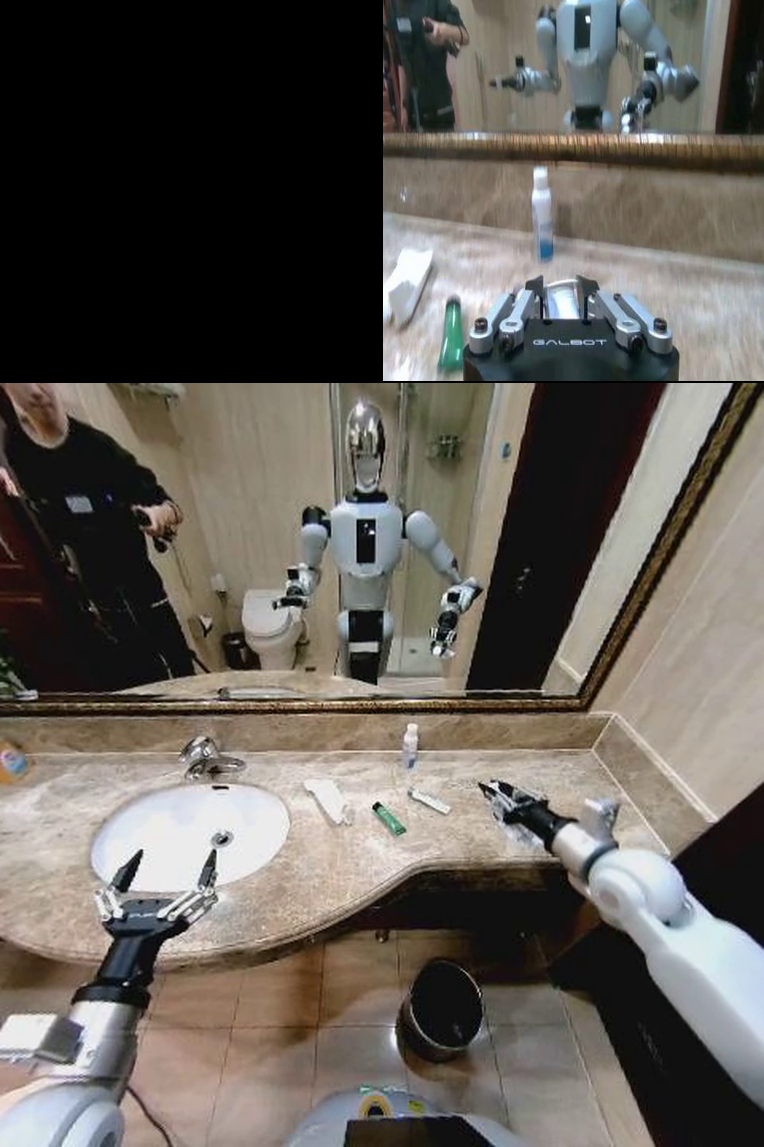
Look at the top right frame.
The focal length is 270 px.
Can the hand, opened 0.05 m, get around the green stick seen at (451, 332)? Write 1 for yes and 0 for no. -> 1
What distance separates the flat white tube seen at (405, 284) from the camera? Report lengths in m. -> ~0.424 m
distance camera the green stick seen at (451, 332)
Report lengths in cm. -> ~38.2 cm
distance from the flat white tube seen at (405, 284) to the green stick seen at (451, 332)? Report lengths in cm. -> ~10.7 cm
